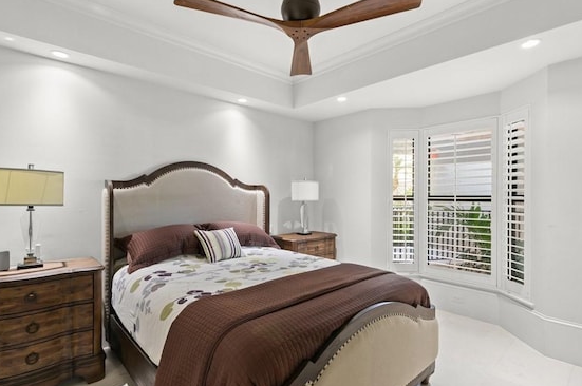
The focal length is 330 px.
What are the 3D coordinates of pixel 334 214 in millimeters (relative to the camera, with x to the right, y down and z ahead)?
(619, 313, 4662)

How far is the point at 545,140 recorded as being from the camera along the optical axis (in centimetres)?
284

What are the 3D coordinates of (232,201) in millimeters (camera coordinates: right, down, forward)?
(-681, 109, 3831)

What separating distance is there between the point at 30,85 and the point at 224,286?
2272 mm

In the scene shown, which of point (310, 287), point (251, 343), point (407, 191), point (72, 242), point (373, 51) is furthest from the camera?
point (407, 191)

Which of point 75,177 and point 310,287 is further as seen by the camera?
point 75,177

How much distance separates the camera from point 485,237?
3.56m

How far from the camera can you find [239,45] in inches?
131

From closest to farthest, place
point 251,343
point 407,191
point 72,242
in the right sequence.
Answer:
point 251,343, point 72,242, point 407,191

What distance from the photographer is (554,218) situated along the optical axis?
2.77 metres

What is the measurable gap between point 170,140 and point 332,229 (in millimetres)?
2470

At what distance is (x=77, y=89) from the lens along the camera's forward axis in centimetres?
285

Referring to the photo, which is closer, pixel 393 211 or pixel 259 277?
pixel 259 277

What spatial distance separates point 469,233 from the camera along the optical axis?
3.67m

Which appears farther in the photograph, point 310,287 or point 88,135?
point 88,135

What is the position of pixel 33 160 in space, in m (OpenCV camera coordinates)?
(-2.06, -0.26, 2.62)

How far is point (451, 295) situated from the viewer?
12.4ft

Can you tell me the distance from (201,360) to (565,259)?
297cm

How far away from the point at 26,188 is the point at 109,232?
2.57 ft

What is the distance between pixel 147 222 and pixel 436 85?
3.18 meters

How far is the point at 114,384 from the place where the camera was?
2.29 m

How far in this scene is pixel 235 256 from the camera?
297 cm

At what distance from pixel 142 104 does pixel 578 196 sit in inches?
155
